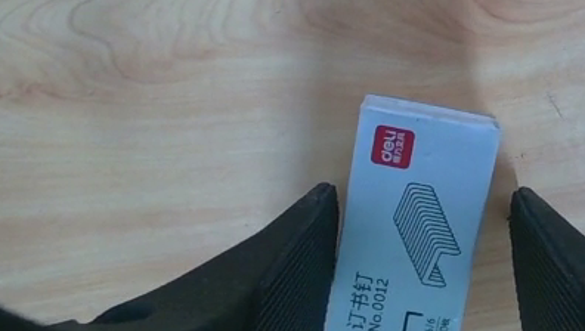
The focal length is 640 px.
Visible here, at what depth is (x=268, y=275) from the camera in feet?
0.308

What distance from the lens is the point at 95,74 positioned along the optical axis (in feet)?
0.536

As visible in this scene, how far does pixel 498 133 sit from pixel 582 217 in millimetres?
35

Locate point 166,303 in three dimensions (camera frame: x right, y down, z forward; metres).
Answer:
(-0.015, 0.017, 0.085)

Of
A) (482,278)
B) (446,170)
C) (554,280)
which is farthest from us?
(482,278)

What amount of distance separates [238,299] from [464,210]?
0.212ft

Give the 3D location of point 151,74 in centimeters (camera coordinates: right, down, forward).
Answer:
(-3.2, -2.2, 16.0)

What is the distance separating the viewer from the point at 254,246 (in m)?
0.108

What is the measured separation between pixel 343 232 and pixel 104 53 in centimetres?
7.2

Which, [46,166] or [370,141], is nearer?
[370,141]

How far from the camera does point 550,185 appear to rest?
14.3 cm

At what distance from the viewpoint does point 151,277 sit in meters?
0.173

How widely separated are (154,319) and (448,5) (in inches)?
3.80

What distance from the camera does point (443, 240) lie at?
135mm

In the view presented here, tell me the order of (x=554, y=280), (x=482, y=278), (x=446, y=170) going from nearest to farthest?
(x=554, y=280)
(x=446, y=170)
(x=482, y=278)

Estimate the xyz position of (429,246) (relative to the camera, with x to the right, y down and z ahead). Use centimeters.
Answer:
(3.0, 1.7, 13.6)

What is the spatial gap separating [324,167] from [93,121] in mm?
57

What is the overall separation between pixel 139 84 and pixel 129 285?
51 mm

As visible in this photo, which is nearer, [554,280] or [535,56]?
[554,280]

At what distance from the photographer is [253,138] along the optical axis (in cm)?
15.8

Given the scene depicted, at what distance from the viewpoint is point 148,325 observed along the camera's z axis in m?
0.073

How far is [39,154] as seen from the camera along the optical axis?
172mm
